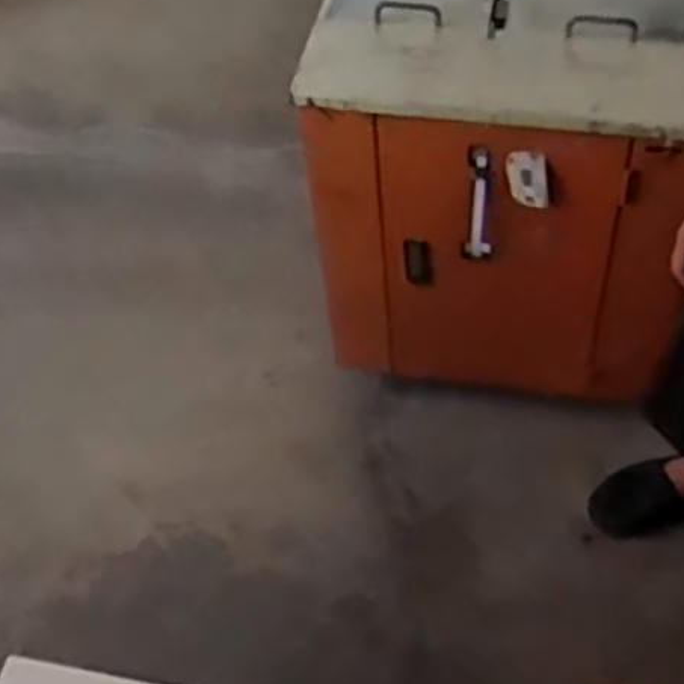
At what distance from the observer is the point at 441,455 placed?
63.96 inches

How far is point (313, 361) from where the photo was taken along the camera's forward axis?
1722 millimetres

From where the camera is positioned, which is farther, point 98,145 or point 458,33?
point 98,145

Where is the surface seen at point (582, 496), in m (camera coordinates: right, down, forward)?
(0.381, 0.242, 1.546)

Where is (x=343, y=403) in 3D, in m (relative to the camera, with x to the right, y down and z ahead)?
(0.004, 0.106, 1.699)

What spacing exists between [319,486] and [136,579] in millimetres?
326

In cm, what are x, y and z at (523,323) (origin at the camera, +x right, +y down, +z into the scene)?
(27.7, -2.9, 147.5)

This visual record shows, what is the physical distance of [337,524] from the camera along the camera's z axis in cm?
160.6

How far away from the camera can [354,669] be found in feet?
4.83

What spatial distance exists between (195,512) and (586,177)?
2.855ft

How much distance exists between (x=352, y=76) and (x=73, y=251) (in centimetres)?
103.2

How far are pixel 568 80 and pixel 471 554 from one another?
0.75 meters

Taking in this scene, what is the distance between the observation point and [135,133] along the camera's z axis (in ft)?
7.05

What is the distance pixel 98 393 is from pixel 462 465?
26.93 inches

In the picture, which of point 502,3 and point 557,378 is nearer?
point 502,3

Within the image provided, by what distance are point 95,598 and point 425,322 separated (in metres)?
0.67

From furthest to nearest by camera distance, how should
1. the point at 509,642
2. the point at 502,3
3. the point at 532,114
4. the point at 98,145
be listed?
the point at 98,145, the point at 509,642, the point at 502,3, the point at 532,114

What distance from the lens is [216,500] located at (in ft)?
5.49

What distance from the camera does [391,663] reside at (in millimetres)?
1457

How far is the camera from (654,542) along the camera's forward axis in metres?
1.47

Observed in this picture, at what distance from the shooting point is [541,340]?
4.882ft

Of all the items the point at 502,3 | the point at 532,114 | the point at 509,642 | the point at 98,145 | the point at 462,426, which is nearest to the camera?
the point at 532,114

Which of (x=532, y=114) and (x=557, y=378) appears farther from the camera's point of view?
(x=557, y=378)
